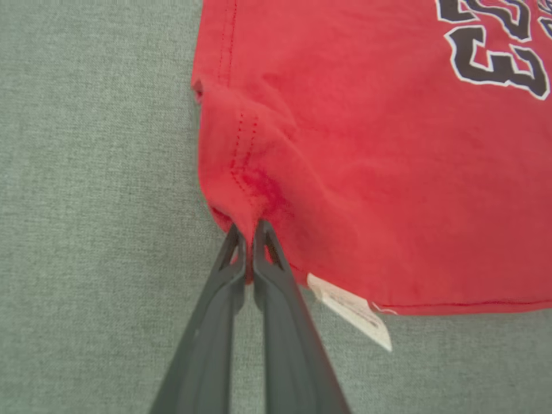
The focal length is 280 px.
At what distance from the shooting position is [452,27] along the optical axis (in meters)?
0.171

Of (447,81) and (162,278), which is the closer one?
(162,278)

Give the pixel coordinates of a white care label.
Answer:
(351, 310)

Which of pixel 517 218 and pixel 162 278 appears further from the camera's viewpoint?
pixel 517 218

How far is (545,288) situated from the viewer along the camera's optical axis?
0.155 meters

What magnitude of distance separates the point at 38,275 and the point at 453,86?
22.6 cm

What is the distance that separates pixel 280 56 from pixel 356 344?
142mm

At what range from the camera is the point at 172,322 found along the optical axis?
0.374ft

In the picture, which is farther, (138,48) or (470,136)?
(470,136)

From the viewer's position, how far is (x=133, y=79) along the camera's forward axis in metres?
0.125

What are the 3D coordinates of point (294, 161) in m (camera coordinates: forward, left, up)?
(0.124, -0.007, 0.020)

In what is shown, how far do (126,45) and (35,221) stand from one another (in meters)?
0.093

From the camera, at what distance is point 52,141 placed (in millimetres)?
112

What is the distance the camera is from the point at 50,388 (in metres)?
0.103

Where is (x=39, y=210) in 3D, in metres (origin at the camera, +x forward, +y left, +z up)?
(0.108, 0.100, -0.002)

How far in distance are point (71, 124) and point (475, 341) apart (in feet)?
0.702

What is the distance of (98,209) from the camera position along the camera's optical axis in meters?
0.112

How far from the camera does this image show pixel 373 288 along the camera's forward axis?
13.4cm
